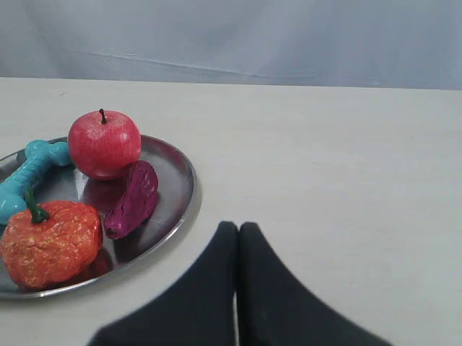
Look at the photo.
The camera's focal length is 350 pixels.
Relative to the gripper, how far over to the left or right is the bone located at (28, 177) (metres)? Roughly 0.216 m to the left.
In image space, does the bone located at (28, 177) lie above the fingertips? Yes.
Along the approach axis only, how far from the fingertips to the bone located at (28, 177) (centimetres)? Around 25.7 cm to go.
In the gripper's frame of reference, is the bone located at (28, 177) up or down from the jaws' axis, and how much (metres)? Move 0.081 m down.
